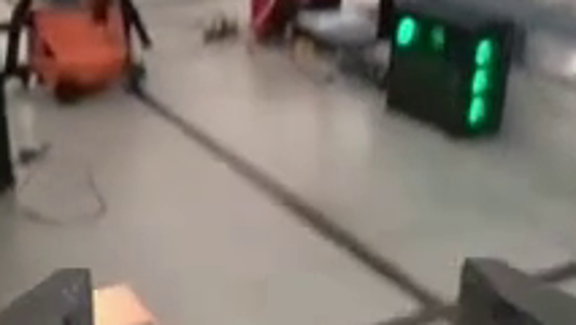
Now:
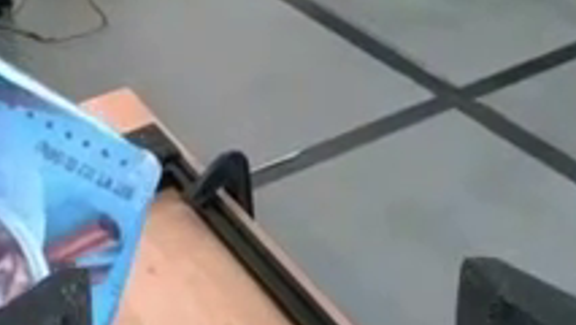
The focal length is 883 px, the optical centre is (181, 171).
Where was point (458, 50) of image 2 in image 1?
[446, 265]
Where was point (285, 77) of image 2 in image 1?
[275, 277]
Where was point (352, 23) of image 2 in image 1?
[344, 230]
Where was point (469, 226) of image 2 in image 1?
out of view
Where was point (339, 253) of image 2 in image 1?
out of view
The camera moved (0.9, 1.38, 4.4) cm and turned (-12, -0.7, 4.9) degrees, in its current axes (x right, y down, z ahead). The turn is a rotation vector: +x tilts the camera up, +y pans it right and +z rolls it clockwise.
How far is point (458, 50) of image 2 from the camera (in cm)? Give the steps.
Match in image 1: (446, 265)
Lens distortion: small
Without the rotation = (446, 265) rotated by (12, 0.7, -4.9) degrees = (458, 56)
Shift in y = 56 - 50 = 6 px, too small to triangulate
Depth ≈ 284.3 cm
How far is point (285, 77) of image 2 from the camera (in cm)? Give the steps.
Match in image 1: (275, 277)
Lens distortion: small
Without the rotation = (275, 277) rotated by (12, 0.7, -4.9) degrees = (287, 83)
Shift in y = 83 - 77 = 6 px, too small to triangulate
Depth ≈ 281.2 cm
